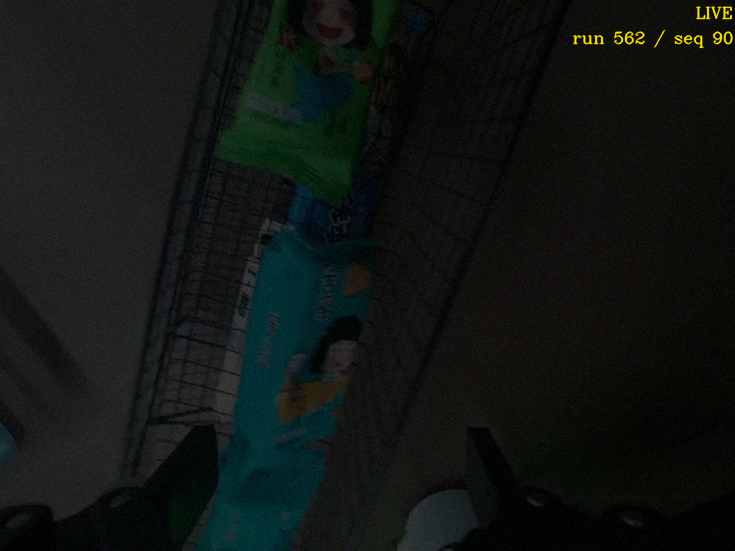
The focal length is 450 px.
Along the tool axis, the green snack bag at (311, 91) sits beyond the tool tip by 2.3 cm.
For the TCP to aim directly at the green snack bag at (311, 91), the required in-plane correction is 1.3 cm to the left and 12.2 cm up.
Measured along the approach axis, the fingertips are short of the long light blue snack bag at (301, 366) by 3.2 cm.
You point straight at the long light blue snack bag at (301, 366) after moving 2.0 cm to the left and 1.4 cm up.
